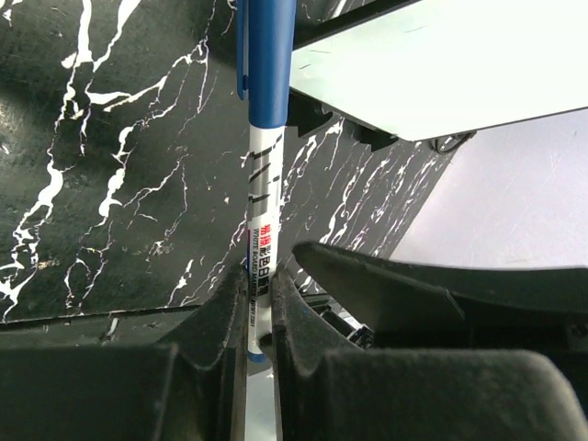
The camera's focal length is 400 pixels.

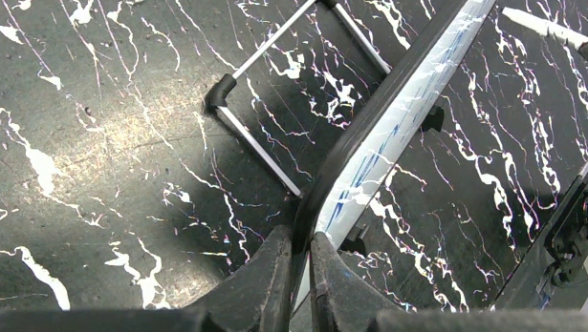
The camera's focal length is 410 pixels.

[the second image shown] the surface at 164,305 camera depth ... 26.7 cm
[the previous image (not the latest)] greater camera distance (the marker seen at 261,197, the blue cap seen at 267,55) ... the marker
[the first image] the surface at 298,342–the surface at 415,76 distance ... 21.8 cm
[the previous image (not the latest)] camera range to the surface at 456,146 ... 74.4 cm
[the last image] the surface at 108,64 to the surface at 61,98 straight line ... 3.6 cm
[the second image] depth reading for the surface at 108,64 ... 26.9 cm
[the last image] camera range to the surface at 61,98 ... 25.3 cm
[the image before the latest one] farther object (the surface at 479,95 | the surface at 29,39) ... the surface at 479,95
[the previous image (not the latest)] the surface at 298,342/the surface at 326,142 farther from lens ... the surface at 326,142
